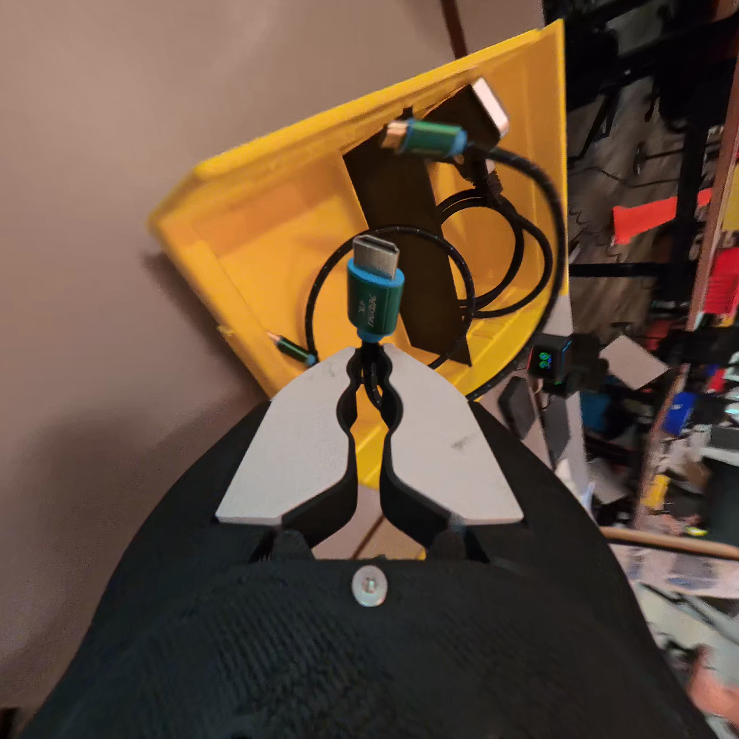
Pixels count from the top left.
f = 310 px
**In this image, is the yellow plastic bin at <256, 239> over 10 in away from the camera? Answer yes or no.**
No.

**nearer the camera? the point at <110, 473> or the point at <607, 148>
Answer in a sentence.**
The point at <110, 473> is closer to the camera.

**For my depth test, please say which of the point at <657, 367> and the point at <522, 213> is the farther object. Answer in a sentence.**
The point at <657, 367> is the more distant one.

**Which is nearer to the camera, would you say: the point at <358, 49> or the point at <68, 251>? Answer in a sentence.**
The point at <68, 251> is nearer the lens.

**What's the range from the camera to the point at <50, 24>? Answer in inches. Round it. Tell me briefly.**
6 in.

